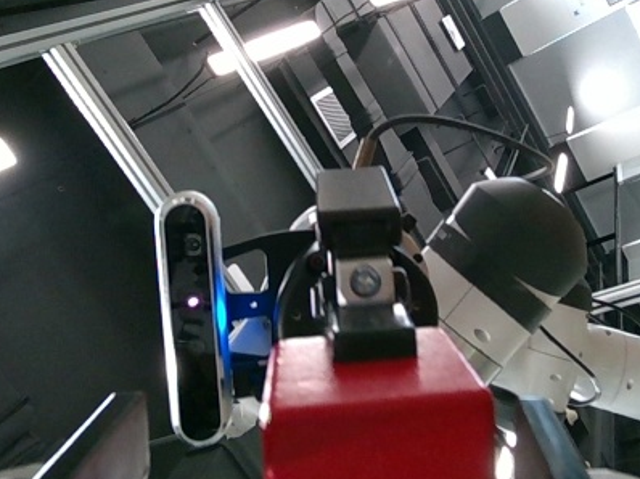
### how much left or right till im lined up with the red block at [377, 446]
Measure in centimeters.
right: 1.0 cm

